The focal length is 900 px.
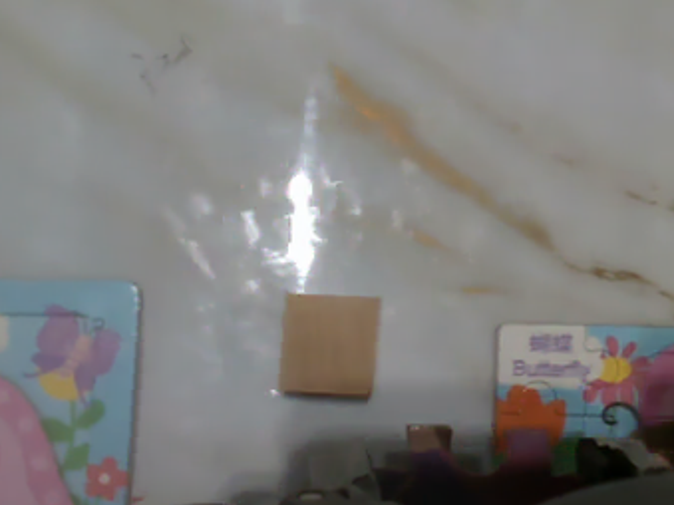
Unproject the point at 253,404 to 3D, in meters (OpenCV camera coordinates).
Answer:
(-0.028, 0.050, 0.296)

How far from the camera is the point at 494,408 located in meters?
0.30

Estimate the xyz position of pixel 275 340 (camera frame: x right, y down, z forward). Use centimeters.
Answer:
(-2.1, 2.9, 29.8)

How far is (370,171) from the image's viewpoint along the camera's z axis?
0.30 meters

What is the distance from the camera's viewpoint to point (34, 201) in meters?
0.30

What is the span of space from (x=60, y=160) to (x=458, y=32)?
14.2 centimetres

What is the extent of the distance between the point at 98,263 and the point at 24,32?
0.08 metres

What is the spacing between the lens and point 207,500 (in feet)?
0.96

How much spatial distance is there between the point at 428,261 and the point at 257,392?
0.07 metres

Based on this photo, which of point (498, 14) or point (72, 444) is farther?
point (498, 14)

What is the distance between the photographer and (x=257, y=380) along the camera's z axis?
297 mm

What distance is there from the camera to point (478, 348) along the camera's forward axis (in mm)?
301

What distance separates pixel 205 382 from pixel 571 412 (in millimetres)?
121

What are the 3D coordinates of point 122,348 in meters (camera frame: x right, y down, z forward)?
(-0.070, 0.032, 0.293)

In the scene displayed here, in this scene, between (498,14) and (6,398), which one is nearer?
(6,398)

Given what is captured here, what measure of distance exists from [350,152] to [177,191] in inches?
2.36

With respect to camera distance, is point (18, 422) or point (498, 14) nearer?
point (18, 422)

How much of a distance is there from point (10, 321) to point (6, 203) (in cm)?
3.9

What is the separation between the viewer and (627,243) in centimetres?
30.7

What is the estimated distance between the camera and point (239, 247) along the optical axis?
30.1cm

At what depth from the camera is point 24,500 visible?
0.945 feet
